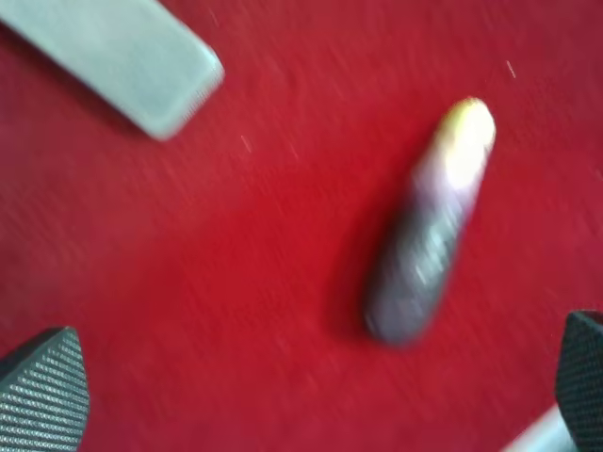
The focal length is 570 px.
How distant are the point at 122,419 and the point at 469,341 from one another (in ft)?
0.702

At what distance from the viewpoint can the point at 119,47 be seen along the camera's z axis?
277 millimetres

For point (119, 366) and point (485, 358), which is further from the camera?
point (485, 358)

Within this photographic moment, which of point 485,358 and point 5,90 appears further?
point 485,358

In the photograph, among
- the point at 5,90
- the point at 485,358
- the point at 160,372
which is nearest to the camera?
the point at 5,90

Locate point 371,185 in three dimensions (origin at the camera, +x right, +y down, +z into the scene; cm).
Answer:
(4.0, -2.5, 34.2)

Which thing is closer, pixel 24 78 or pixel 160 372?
pixel 24 78

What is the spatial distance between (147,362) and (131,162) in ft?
0.359

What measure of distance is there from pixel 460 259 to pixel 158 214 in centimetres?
18.6

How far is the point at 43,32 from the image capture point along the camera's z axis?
272mm

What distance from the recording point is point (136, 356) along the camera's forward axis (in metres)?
0.316

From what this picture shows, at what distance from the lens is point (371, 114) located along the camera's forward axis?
13.29 inches

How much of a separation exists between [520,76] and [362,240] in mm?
143

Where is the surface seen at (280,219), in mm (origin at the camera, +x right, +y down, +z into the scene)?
(-14, -4, 329)

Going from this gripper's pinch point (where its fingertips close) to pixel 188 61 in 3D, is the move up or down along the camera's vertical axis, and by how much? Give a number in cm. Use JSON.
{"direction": "up", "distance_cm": 11.0}

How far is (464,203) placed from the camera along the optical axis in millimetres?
323

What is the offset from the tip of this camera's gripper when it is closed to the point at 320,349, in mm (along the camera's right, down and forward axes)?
(6, 45, 224)

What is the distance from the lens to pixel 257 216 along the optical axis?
326 mm

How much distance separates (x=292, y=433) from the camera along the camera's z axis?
345mm

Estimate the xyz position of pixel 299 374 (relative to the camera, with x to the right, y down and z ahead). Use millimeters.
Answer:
(-3, 87, 342)

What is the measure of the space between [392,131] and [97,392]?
221 millimetres

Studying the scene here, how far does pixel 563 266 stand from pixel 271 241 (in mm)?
198

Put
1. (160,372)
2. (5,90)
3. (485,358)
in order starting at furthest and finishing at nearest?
(485,358), (160,372), (5,90)

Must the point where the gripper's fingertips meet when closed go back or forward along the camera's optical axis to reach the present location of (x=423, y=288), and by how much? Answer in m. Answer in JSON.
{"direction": "forward", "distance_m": 0.193}

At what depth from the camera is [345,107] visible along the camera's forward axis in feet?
1.094

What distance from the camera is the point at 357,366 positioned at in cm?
35.1

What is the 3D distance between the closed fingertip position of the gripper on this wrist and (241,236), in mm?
209
